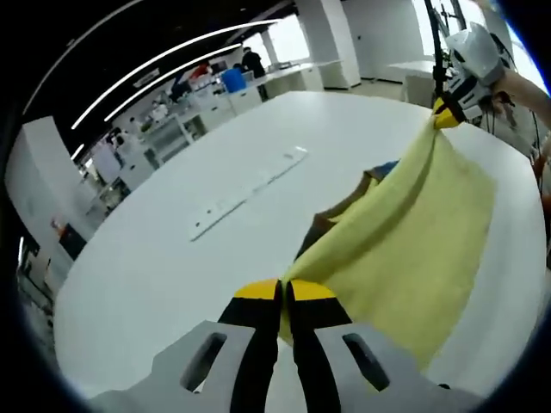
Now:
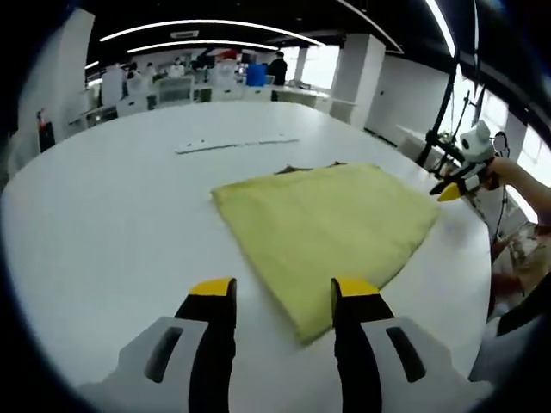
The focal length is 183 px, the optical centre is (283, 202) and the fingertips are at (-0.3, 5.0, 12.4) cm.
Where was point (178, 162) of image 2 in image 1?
[197, 250]
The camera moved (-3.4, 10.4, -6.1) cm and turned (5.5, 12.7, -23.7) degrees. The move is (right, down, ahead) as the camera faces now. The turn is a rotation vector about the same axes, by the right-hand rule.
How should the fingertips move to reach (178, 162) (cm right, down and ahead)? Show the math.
In image 1: (197, 250)
Lens distortion: too large to triangulate
Estimated depth ≈ 27.8 cm
Right of the camera ≈ -18.4 cm
Down from the camera ≈ -7.0 cm
From the fingertips = (right, down, depth) − fingertips = (-18.4, -7.0, 27.8) − (-0.3, 5.0, 12.4) = (-18.1, -12.0, 15.4) cm
Between the fingers? no
